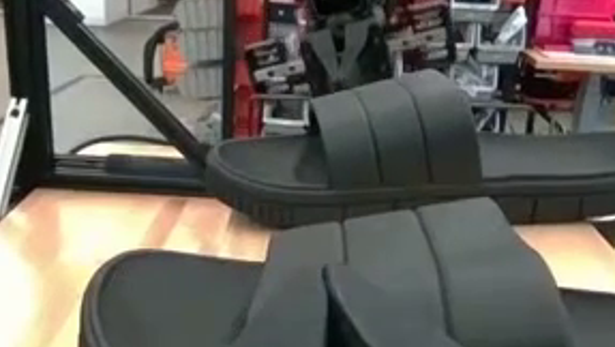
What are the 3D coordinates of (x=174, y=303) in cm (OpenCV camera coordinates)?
(-4.3, 4.1, 21.8)

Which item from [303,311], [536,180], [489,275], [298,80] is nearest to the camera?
[303,311]

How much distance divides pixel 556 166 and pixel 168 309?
0.241m

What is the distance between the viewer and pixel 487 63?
2144mm

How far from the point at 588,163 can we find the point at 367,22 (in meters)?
0.255

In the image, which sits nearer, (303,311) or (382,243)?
(303,311)

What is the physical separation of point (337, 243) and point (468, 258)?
0.139 feet

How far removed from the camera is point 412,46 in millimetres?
601

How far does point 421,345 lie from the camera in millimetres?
76

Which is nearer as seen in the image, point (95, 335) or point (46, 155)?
point (95, 335)

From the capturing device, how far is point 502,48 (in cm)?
211.7

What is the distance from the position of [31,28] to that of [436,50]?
42.5cm

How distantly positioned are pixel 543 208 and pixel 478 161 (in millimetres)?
48

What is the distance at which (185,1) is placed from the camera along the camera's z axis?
2.616 meters

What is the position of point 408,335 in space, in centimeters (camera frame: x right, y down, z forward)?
(1.1, 1.8, 8.0)

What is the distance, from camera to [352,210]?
34.5 centimetres

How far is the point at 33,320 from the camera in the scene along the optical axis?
0.525 meters

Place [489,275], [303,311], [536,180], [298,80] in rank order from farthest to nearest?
[298,80] > [536,180] > [489,275] > [303,311]

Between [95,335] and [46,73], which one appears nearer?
[95,335]

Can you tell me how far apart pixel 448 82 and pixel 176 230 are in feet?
1.330

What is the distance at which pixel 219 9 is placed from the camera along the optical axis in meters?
2.545

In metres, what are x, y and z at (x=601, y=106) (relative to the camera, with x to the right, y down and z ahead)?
(0.987, -0.229, 2.416)

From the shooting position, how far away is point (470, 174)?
13.77 inches
